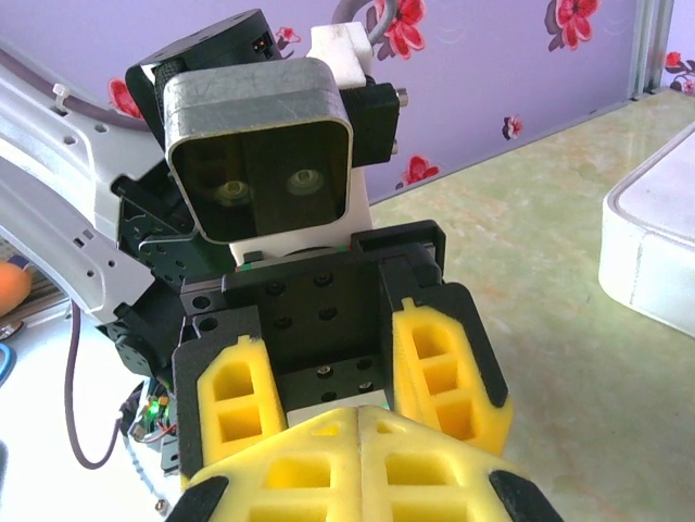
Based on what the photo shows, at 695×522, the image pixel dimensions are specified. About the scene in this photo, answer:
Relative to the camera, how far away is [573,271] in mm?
442

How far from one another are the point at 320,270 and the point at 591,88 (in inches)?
30.48

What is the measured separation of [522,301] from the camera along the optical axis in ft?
1.423

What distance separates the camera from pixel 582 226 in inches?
19.12

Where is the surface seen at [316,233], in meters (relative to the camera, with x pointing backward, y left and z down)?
(-0.165, 0.013, -0.011)

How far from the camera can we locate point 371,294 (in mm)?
150

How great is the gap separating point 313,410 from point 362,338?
0.039 meters

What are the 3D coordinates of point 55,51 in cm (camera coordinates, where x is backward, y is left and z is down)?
(-51.3, 36.1, -25.7)

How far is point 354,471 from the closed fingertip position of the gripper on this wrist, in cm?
2.8

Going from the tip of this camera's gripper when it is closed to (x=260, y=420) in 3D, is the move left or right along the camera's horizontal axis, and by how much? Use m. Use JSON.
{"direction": "left", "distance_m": 0.026}

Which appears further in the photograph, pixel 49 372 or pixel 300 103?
pixel 49 372

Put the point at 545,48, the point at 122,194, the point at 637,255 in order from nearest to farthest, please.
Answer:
1. the point at 122,194
2. the point at 637,255
3. the point at 545,48

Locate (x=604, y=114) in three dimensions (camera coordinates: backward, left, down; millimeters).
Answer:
(-651, -395, -228)

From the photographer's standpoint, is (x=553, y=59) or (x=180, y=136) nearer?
(x=180, y=136)

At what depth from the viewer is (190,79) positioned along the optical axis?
9.8cm

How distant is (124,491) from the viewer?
1.343ft

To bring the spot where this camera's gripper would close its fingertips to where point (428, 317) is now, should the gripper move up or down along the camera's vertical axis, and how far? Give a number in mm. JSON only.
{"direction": "up", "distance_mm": 20}

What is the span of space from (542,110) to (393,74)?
0.279 meters

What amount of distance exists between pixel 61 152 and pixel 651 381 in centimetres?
44.8

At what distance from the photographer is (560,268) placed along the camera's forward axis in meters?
0.450

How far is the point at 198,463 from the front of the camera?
10.4cm

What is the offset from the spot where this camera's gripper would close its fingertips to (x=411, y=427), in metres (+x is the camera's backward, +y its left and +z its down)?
(0.014, -0.010, -0.005)

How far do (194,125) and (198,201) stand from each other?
0.072ft

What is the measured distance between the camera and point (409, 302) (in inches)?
5.17

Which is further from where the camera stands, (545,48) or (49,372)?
(545,48)

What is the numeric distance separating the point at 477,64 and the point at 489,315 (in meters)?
0.431

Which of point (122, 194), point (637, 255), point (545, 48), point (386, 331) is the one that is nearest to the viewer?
point (386, 331)
